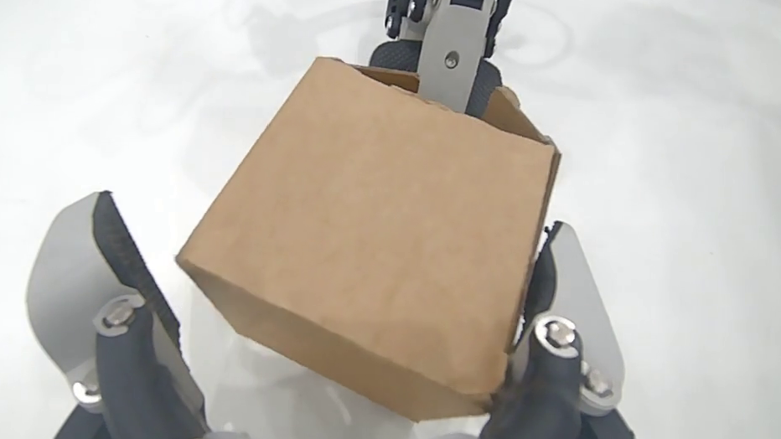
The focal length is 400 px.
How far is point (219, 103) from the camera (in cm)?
22.4
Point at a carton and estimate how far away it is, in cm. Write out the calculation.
Pixel: (367, 243)
Opposite edges: (249, 151), (524, 289)
Size in pixels = sqrt((524 - 249)^2 + (289 - 151)^2) = 308 px
True size ≈ 8.7 cm
Distance from the camera = focal length * true size / size in pixels = 400 * 8.7 / 308 = 11.3 cm
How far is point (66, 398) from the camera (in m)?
0.15
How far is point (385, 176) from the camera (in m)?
0.12
